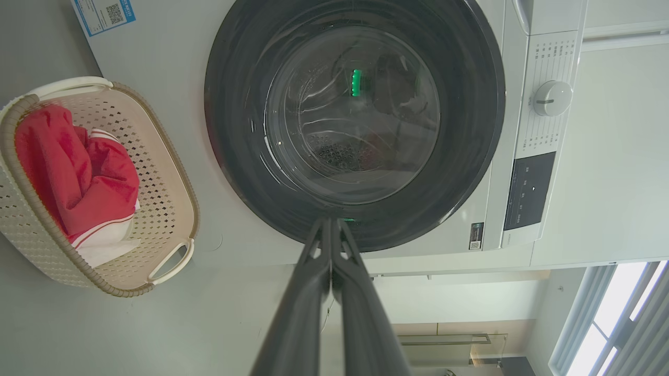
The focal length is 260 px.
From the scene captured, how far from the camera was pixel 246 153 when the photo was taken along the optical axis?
425mm

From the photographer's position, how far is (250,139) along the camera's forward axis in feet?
1.378

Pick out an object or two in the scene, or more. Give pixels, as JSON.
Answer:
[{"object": "door", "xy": [355, 119]}]

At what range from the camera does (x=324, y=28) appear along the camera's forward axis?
363mm

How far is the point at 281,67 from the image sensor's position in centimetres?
38.9

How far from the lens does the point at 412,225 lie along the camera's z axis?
17.34 inches

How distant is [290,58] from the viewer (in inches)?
15.18

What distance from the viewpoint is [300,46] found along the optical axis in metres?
0.376

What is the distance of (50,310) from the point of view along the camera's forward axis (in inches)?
14.75
